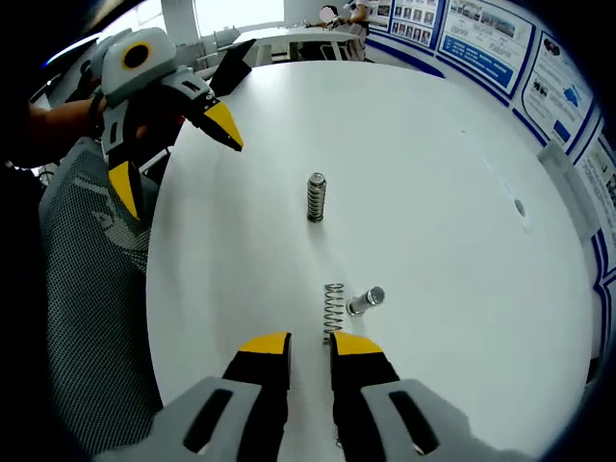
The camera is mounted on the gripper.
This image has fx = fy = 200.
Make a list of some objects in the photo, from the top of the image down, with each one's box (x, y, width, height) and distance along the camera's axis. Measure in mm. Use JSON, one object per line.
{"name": "white table", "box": [147, 62, 445, 399], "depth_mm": 232}
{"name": "metal spring", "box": [307, 172, 19, 50], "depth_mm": 152}
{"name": "metal spring", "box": [323, 283, 22, 62], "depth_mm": 165}
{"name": "silver metal pin", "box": [346, 286, 39, 30], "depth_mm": 112}

